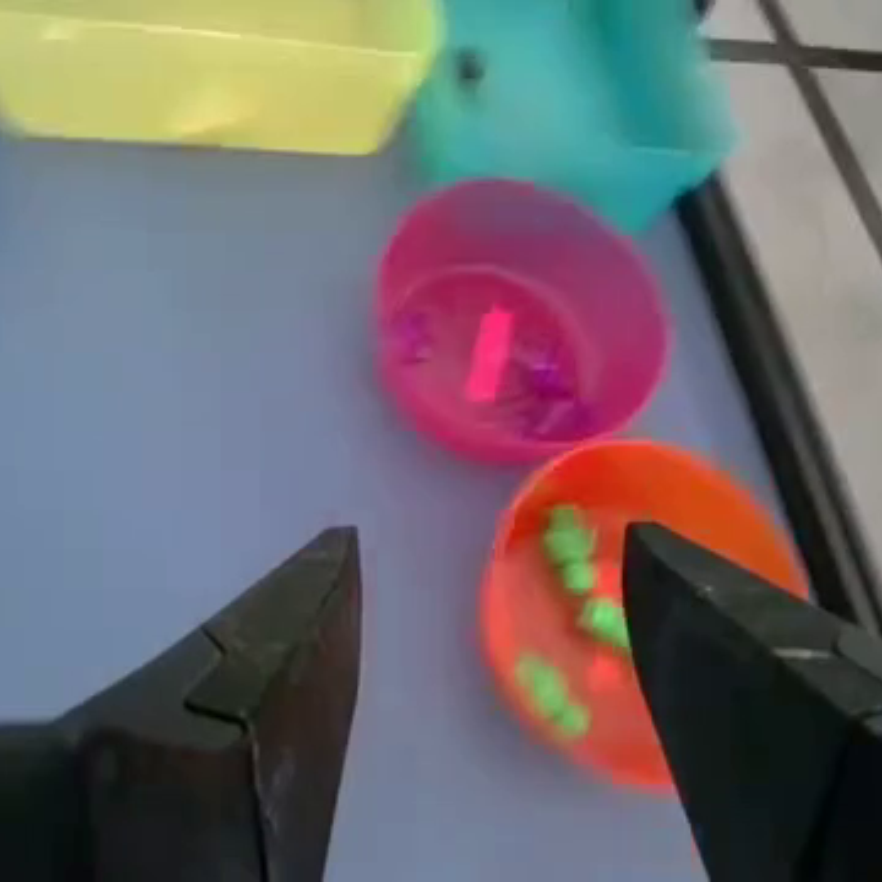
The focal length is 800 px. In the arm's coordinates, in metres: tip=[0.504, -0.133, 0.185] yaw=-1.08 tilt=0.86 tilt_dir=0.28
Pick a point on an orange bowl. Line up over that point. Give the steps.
Orange bowl: at (630, 481)
Spot straight below the gripper: (319, 735)
Gap right in the picture ≈ 0.111 m
Gap up in the picture ≈ 0.091 m
Picture right, in the arm's axes = (cos(yaw), sin(yaw)) = (cos(-1.08), sin(-1.08)) = (0.471, -0.882)
Picture up, in the arm's axes = (-sin(yaw), cos(yaw)) = (0.882, 0.471)
Move = gap right × picture right + gap up × picture up = 0.111 × (0.471, -0.882) + 0.091 × (0.882, 0.471) = (0.133, -0.055) m
New position = tip + move = (0.504, -0.133) + (0.133, -0.055) = (0.637, -0.188) m
Length of the move = √(0.133² + (-0.055)²) = 0.144 m
Lined up before moving (within 0.02 m)? 0.144 ≥ 0.02, so no
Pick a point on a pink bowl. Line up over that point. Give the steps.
Pink bowl: at (523, 317)
Spot straight below the gripper: (319, 735)
Gap right in the picture ≈ 0.079 m
Gap up in the picture ≈ 0.175 m
Picture right, in the arm's axes = (cos(yaw), sin(yaw)) = (cos(-1.08), sin(-1.08)) = (0.471, -0.882)
Picture up, in the arm's axes = (-sin(yaw), cos(yaw)) = (0.882, 0.471)
Move = gap right × picture right + gap up × picture up = 0.079 × (0.471, -0.882) + 0.175 × (0.882, 0.471) = (0.192, 0.013) m
New position = tip + move = (0.504, -0.133) + (0.192, 0.013) = (0.696, -0.120) m
Length of the move = √(0.192² + 0.013²) = 0.192 m
Lined up before moving (within 0.02 m)? 0.192 ≥ 0.02, so no
